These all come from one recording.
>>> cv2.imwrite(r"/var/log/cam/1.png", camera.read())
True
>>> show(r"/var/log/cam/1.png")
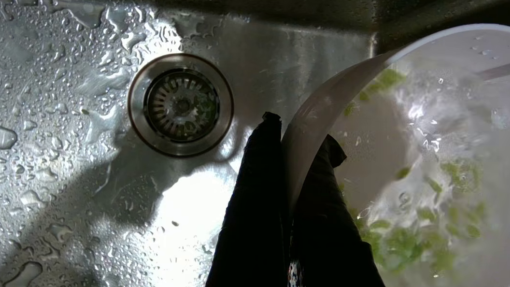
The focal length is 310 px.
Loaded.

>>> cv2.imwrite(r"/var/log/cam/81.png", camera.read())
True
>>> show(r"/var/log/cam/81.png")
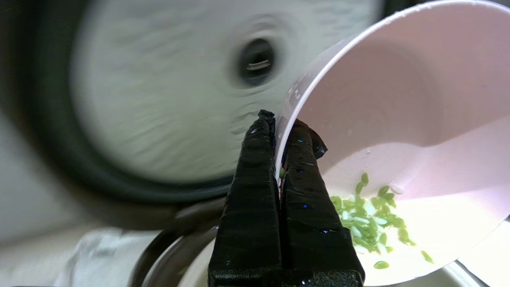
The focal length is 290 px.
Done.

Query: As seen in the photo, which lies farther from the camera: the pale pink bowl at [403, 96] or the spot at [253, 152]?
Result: the pale pink bowl at [403, 96]
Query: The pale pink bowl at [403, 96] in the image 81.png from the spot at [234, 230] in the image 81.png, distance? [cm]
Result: 12.2 cm
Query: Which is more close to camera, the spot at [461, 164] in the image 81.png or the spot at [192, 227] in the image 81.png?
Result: the spot at [461, 164] in the image 81.png
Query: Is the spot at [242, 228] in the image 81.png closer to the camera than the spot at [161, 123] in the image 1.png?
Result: yes
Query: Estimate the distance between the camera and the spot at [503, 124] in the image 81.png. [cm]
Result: 13.8 cm
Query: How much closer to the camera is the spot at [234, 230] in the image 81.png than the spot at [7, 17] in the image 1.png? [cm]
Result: 22.6 cm
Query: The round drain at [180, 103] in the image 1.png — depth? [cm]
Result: 35.8 cm
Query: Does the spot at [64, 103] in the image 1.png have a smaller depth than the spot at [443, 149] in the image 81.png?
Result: no
